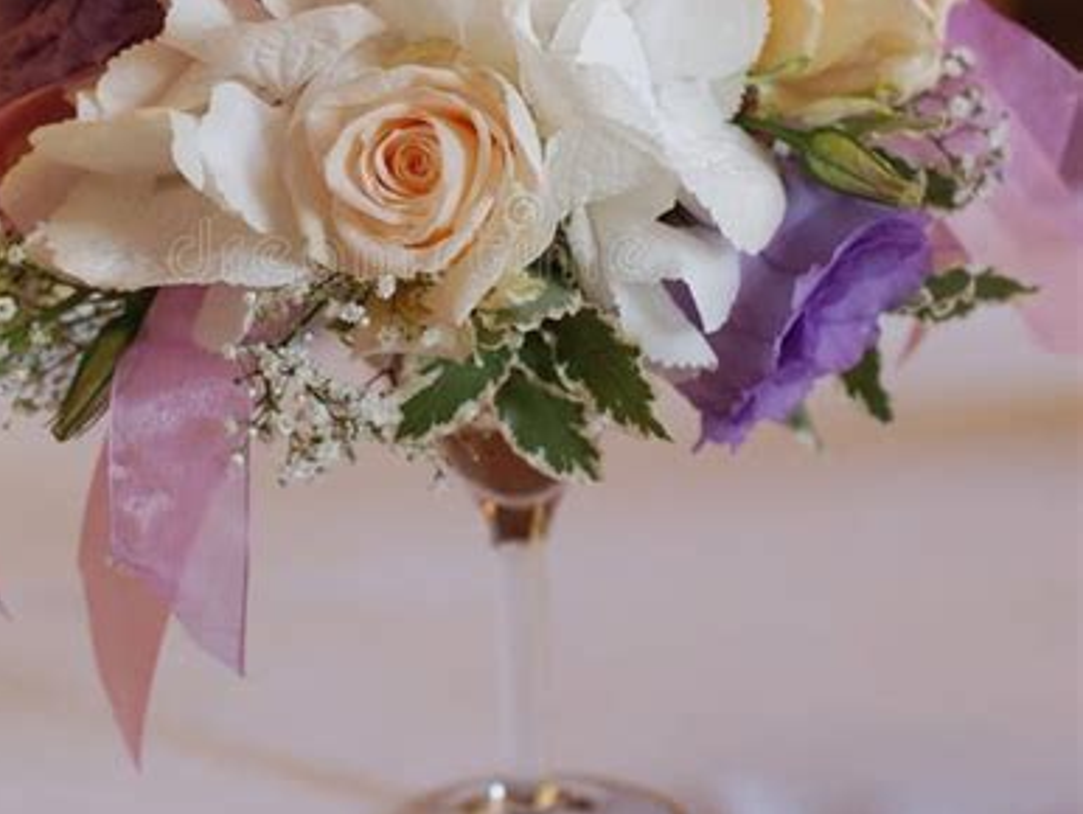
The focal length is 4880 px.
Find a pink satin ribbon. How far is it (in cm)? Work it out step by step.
Position in the image: (169, 506)
Edges: (136, 753), (186, 287)
Size in pixels = √((186 − 136)² + (753 − 287)²) = 469 px
True size ≈ 11.0 cm
Distance from the camera = focal length × true size ÷ size in pixels = 4880 × 11.0 ÷ 469 = 114.5 cm
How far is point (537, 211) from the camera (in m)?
1.08
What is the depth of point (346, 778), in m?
1.24
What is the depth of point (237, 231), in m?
1.10
